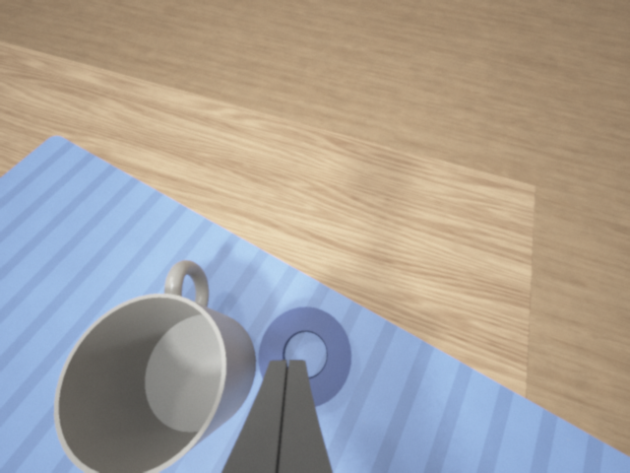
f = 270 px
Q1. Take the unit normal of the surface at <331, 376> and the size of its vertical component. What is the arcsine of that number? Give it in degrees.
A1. approximately 90°

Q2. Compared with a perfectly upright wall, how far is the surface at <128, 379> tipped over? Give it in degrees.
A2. approximately 0°

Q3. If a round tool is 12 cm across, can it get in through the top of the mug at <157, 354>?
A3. no

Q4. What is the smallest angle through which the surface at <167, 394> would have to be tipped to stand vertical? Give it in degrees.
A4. approximately 90°

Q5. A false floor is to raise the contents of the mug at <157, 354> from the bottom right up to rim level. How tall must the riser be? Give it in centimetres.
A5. approximately 7 cm

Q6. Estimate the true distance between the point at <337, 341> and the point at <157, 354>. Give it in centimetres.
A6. approximately 14 cm

